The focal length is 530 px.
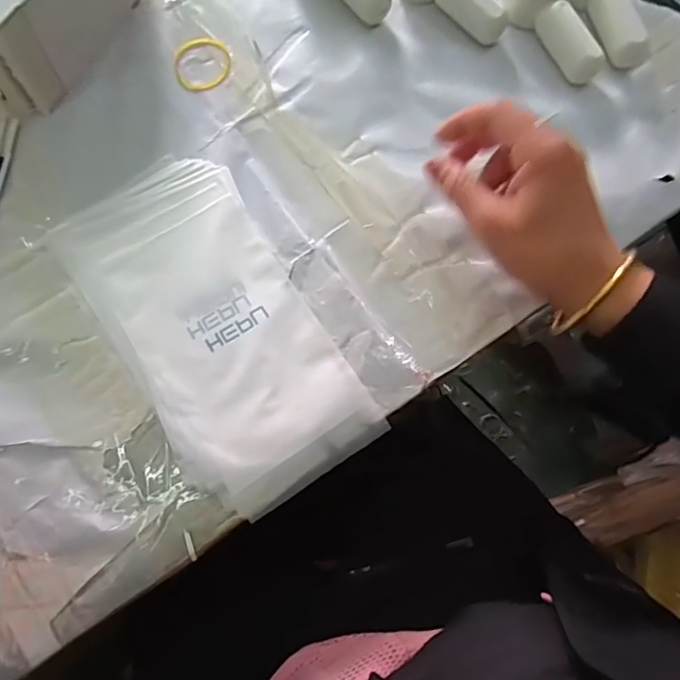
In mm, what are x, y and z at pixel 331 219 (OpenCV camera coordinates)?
(-7, -91, 401)

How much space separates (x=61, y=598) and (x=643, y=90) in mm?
562

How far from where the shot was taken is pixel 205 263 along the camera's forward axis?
1.265ft

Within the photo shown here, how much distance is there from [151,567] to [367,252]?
0.258 m

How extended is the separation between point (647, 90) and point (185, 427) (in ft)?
1.466

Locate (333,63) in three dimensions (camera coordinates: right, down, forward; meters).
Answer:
(-0.005, -0.227, 0.435)

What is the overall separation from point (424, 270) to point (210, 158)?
0.187 m

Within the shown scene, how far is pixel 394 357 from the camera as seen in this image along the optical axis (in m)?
0.369

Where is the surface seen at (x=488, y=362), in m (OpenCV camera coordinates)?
(0.301, 0.045, 1.075)

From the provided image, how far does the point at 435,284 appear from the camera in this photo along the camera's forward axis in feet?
1.283

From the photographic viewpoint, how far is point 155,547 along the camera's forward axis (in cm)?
33.3

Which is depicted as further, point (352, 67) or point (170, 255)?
point (352, 67)

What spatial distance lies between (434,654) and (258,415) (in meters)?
0.187

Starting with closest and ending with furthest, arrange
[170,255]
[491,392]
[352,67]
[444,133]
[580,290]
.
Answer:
[580,290] < [444,133] < [170,255] < [352,67] < [491,392]

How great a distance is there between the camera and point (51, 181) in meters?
0.401

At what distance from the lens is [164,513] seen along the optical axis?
0.339 m

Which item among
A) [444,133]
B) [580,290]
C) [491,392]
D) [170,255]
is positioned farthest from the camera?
[491,392]

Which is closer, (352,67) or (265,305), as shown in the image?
(265,305)

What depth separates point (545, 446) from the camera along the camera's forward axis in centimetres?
107.9

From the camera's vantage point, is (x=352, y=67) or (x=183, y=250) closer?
(x=183, y=250)

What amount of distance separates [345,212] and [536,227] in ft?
0.495

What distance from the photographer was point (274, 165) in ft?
1.355

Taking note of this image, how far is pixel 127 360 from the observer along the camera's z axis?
36.6 cm
